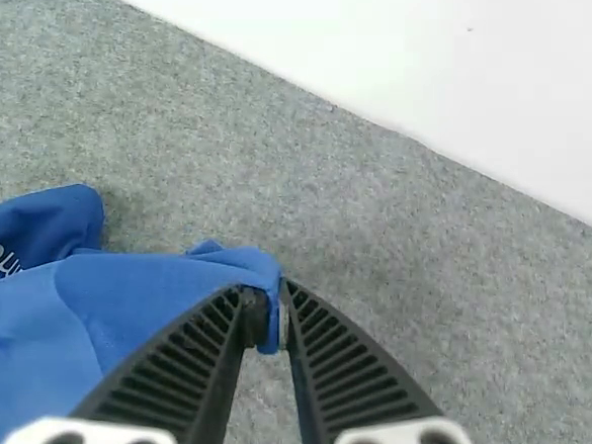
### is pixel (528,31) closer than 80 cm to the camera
Yes.

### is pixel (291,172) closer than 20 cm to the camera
No.

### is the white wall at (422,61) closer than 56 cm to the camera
Yes.

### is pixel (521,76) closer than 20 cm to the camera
No.

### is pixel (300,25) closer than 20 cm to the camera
No.

